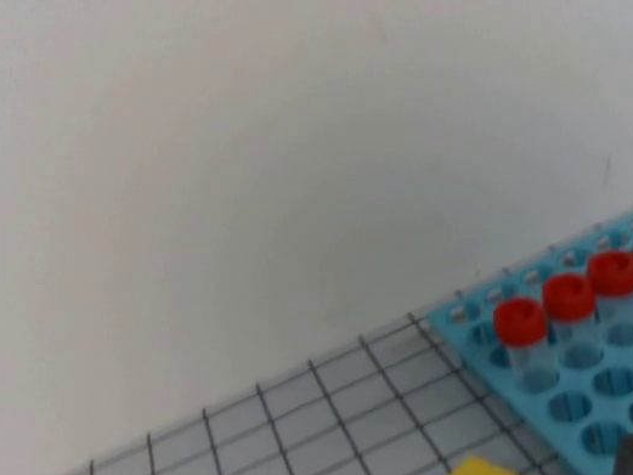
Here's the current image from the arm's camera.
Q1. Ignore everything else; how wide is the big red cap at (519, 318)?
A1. 3.1 centimetres

